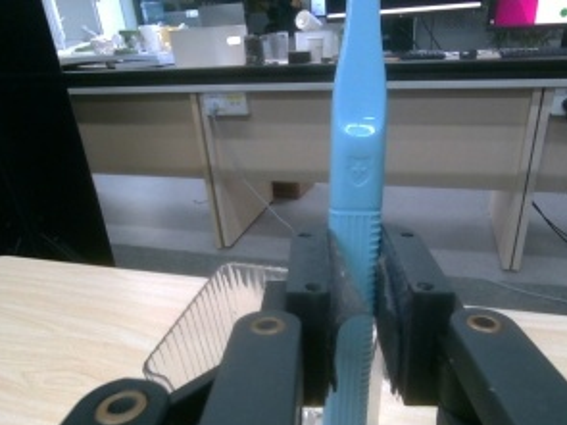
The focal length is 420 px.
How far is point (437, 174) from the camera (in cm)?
152.5
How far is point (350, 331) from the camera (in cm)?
9.4
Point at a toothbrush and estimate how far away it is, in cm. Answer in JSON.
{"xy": [358, 93], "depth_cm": 8.7}
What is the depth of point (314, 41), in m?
1.612
